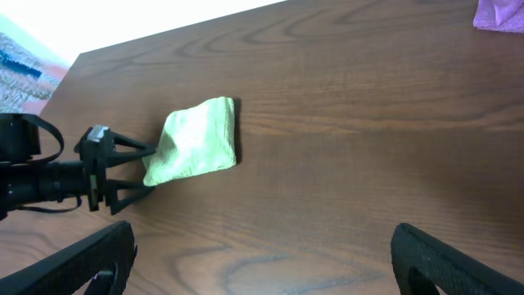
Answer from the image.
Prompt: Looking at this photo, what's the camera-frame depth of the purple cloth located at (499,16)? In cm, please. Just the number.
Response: 34.4

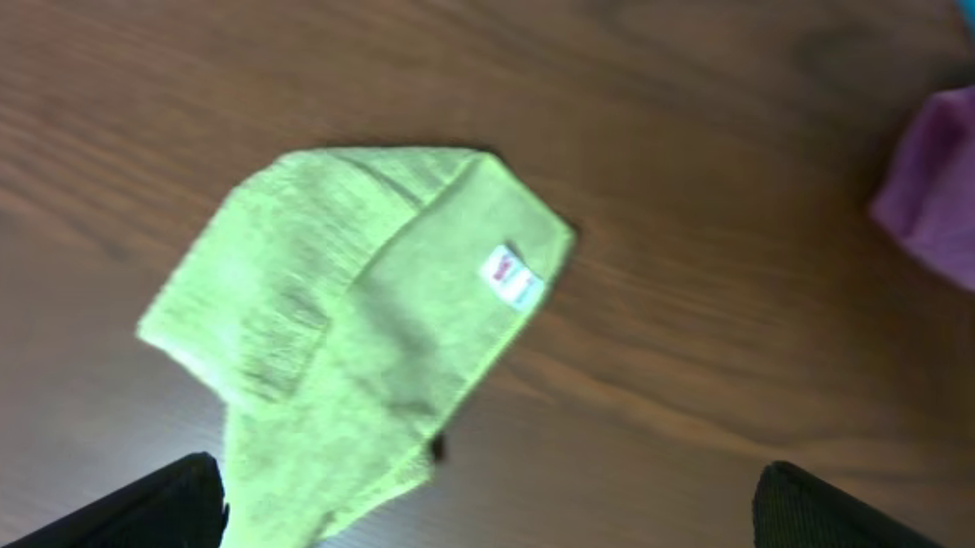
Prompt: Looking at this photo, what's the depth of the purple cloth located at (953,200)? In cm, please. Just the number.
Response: 30.4

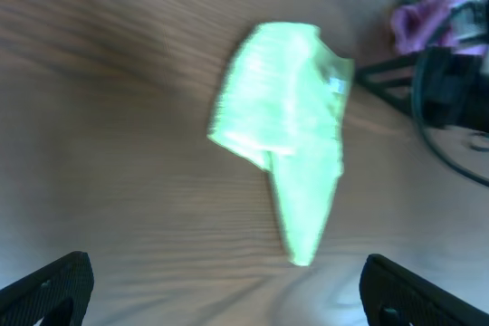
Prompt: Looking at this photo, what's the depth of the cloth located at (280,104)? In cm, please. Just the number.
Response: 32.9

